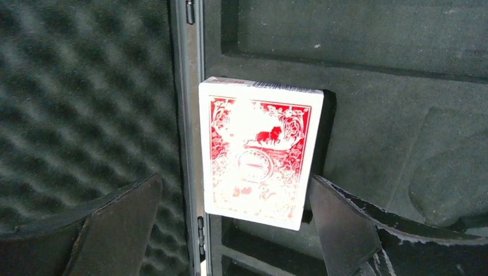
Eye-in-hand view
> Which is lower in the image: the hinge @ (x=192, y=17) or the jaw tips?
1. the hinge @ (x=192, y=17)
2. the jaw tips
2
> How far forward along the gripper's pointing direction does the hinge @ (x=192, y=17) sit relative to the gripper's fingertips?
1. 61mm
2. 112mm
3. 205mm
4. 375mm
1
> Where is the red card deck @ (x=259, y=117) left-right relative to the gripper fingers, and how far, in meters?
0.014m right.
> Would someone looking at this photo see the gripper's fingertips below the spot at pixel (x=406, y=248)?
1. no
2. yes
1
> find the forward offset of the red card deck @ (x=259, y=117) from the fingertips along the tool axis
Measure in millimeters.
18mm.
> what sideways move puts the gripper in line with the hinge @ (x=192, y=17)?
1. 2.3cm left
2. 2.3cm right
1
